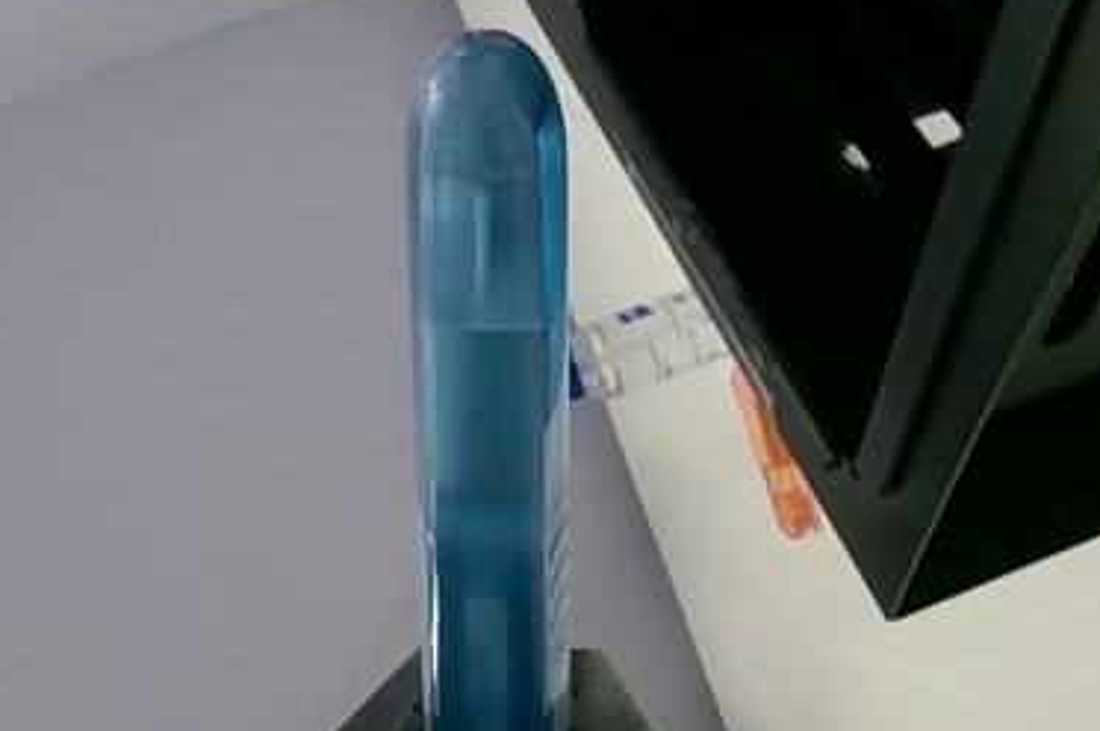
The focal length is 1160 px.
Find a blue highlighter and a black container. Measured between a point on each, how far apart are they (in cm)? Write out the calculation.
Blue highlighter: pixel (488, 122), depth ≈ 9.2 cm
Black container: pixel (1045, 142), depth ≈ 7.2 cm
Gap across the image ≈ 3.7 cm
Depth gap = 9.2 − 7.2 = 2.0 cm
Straight-line distance = √(gap across the image² + depth gap²) = √(3.7² + 2.0²) = 4.2 cm
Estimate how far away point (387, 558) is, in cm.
92.4
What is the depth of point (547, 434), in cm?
9.9
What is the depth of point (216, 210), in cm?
90.6
